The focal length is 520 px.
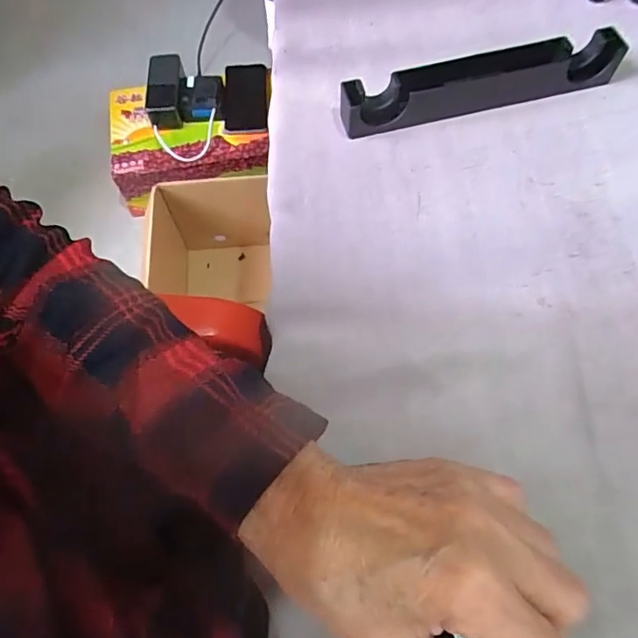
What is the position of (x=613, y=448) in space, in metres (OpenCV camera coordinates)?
(0.154, 0.068, 0.272)

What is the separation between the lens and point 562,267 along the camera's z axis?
0.32 meters

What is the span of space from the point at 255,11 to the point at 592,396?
3.788 ft

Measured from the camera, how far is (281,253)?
32.7 centimetres

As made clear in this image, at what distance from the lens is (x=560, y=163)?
0.35m

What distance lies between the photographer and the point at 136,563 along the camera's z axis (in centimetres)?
27.1

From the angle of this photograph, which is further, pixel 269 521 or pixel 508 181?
pixel 508 181

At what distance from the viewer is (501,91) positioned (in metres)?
0.37

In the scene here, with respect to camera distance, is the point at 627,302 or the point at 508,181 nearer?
the point at 627,302

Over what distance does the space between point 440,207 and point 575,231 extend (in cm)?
8.6

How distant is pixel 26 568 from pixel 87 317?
0.11 m

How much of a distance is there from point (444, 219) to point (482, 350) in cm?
9.5

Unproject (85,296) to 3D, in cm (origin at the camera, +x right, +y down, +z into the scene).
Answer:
(-11.1, -1.1, 24.5)

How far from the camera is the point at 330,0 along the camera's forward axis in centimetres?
42.7

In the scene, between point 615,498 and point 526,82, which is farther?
point 526,82

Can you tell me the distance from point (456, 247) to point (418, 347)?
78 millimetres

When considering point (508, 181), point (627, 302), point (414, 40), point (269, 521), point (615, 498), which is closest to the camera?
point (269, 521)

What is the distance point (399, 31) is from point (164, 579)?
421 millimetres

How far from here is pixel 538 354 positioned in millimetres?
293

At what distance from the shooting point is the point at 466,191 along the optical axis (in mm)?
345

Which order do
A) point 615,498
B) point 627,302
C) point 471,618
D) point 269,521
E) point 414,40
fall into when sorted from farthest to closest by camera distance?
point 414,40
point 627,302
point 615,498
point 269,521
point 471,618

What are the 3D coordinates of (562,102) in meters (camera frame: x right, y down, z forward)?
(0.180, -0.160, 0.383)

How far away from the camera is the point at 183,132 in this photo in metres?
0.93
